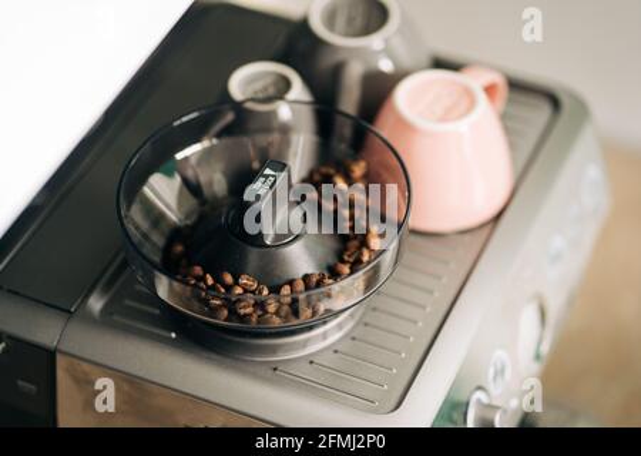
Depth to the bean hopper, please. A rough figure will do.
68 cm
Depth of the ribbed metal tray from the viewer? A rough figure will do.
71 cm
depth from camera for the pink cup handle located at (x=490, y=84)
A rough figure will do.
79 cm
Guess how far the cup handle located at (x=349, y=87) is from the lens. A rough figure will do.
78 cm
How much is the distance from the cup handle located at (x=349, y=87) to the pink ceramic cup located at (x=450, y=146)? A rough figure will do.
7 cm
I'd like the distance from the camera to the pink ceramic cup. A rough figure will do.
74 cm
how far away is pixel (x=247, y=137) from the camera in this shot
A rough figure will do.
75 cm
